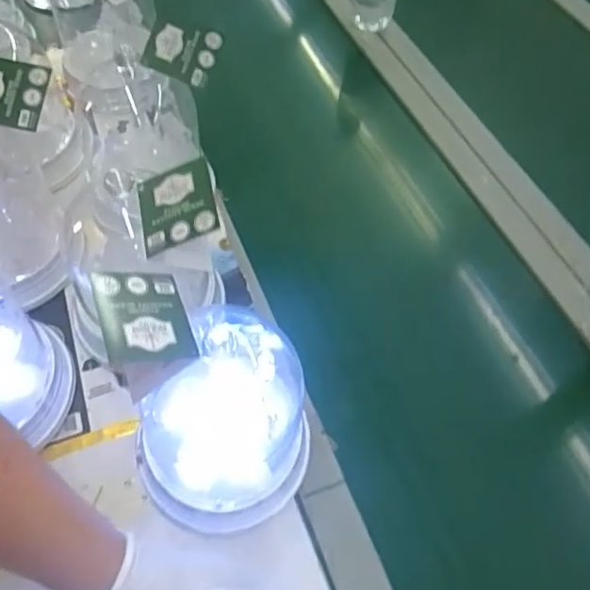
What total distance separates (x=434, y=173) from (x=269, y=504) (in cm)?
83.4

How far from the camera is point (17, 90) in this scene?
1.665 feet

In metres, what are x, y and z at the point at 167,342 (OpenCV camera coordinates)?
(-0.085, 0.030, 0.398)

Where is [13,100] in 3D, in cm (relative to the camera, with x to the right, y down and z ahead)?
(-25.5, -17.6, 50.8)

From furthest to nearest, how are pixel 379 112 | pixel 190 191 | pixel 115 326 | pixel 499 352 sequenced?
pixel 499 352 > pixel 379 112 > pixel 190 191 > pixel 115 326

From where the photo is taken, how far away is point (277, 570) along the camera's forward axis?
52.7 centimetres

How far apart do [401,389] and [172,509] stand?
88.2 cm

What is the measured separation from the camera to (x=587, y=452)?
0.759 m

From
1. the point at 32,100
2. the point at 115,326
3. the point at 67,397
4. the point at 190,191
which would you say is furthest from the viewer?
the point at 67,397

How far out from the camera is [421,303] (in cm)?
132.8

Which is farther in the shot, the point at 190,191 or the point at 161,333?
the point at 190,191

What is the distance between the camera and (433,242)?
127.0cm

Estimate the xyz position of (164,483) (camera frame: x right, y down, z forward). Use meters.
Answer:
(-0.109, 0.152, 0.510)

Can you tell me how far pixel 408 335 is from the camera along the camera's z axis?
134.7 cm

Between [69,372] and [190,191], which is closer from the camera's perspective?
[190,191]

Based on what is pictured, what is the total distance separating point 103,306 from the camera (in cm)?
38.8

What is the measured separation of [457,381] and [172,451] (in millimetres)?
914

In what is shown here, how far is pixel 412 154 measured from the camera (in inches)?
45.82

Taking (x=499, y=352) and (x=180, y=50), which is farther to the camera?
(x=499, y=352)

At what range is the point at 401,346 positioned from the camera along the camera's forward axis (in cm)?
134.8

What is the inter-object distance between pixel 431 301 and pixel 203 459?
0.852 m

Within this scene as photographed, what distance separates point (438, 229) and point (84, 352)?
868 mm
